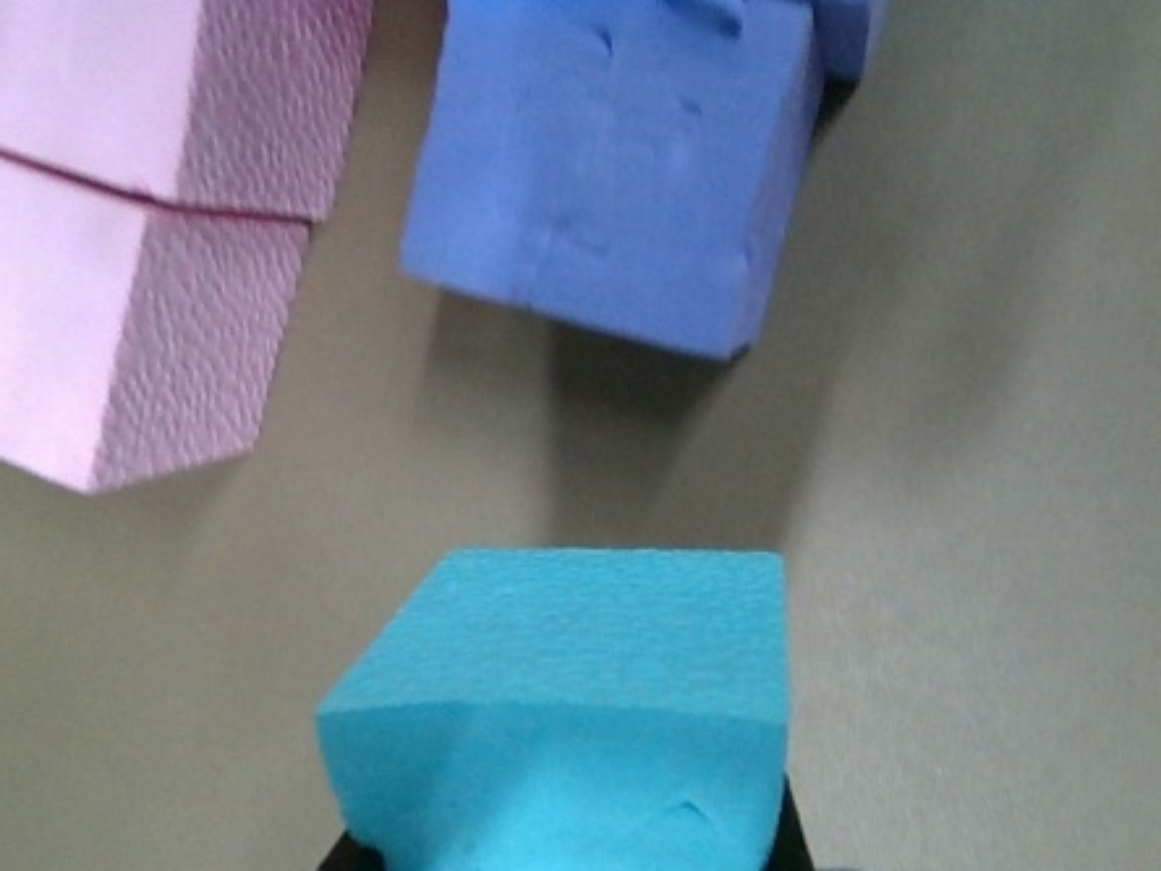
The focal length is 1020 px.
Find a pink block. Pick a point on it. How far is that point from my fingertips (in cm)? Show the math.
Where the fingertips would meet: at (583, 817), depth ≈ 16.4 cm
Pink block: at (58, 325), depth ≈ 19.6 cm
Forward = object depth − fingertip depth = 19.6 − 16.4 = 3.2 cm
Right of the fingertips ≈ -10.4 cm
Down from the fingertips ≈ -8.4 cm
Straight-line distance = √(forward² + right² + down²) = √(3.2² + (-10.4)² + (-8.4)²) = 13.7 cm
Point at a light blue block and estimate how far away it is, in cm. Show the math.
Position in the image: (553, 744)
Edges: (343, 810), (777, 810)
Size in the image = 777 − 343 = 434 px
Actual size ≈ 5.3 cm
Distance = focal length × actual size ÷ size in the image = 1020 × 5.3 ÷ 434 = 12.5 cm
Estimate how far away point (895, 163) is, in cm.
22.0
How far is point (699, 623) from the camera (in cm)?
13.9
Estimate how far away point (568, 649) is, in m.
0.13
